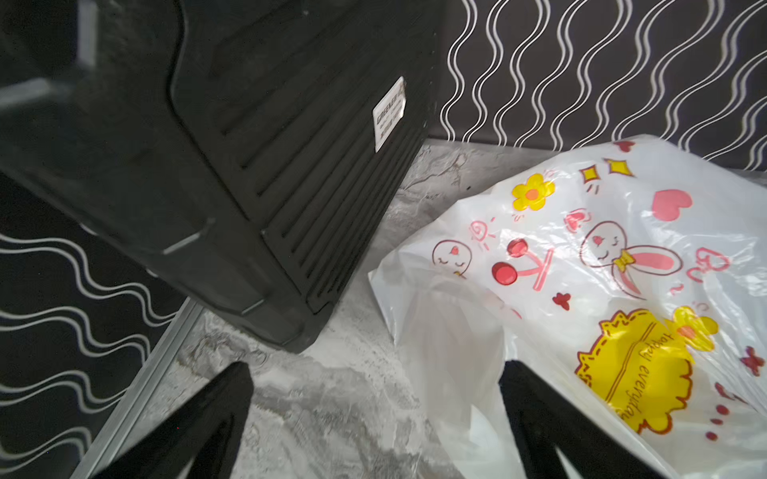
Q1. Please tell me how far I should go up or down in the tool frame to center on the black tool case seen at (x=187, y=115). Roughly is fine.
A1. up by 3 inches

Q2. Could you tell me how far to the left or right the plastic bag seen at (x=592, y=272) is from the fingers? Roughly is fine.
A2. right by 8 inches

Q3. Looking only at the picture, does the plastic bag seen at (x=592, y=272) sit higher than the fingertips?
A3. yes

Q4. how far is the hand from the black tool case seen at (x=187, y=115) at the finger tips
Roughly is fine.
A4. 4 inches

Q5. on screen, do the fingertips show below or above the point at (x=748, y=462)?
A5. above

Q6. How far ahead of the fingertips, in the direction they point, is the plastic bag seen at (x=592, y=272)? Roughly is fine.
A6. 6 inches

